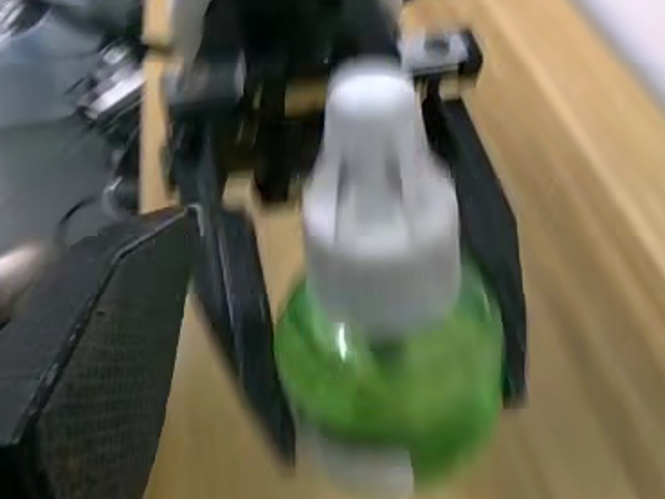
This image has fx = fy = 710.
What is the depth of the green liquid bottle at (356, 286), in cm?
13.3
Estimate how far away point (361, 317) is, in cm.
12.2
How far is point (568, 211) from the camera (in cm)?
38.1
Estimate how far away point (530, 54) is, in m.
0.472
